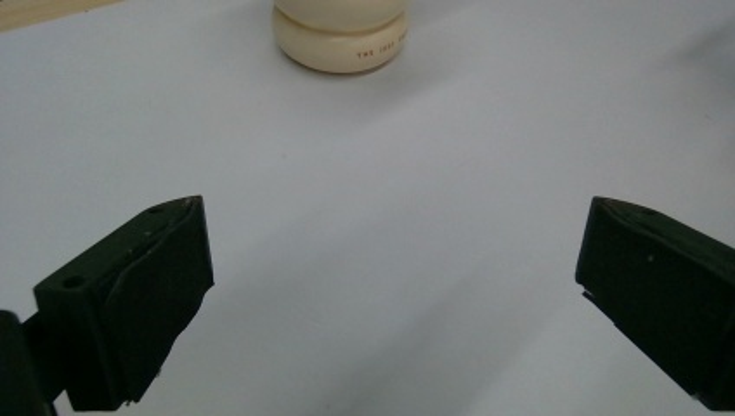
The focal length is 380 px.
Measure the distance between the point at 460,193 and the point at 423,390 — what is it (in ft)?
0.37

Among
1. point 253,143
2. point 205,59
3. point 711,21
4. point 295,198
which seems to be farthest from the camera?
point 711,21

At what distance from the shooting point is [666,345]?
0.230 ft

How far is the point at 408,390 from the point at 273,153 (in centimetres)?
15.3

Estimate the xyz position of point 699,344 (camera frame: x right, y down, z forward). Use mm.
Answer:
(57, 23, 65)

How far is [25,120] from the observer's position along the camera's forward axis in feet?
0.77

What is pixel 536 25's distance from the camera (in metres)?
0.34

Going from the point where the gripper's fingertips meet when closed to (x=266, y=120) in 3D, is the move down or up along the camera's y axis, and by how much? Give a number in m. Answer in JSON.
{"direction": "up", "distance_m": 0.060}

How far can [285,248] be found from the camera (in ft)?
0.64

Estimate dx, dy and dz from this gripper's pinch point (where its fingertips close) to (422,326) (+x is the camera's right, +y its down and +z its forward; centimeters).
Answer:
(1.6, 5.4, 6.7)

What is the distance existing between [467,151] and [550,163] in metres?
0.06

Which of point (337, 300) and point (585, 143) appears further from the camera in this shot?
point (585, 143)

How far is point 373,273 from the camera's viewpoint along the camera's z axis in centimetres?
19.2

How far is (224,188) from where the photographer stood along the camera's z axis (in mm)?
215

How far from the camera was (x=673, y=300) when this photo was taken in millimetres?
68

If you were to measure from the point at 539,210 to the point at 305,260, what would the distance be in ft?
0.46

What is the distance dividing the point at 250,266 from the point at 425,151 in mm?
128

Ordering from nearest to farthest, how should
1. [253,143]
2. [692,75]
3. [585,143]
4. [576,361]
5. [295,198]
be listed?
[576,361] → [295,198] → [253,143] → [585,143] → [692,75]

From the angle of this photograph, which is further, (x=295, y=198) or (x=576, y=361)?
(x=295, y=198)

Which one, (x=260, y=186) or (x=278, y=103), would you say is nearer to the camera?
(x=260, y=186)

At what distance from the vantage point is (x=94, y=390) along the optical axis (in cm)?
6.1

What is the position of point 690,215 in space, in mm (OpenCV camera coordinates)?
(197, 5, 227)

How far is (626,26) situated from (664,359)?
38.8cm

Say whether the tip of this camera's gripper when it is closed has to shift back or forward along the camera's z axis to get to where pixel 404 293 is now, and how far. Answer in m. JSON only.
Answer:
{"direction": "forward", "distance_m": 0.075}

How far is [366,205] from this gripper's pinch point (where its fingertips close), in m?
0.10

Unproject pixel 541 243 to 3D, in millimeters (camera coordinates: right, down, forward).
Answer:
(97, 20, 209)

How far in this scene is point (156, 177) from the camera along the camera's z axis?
216mm
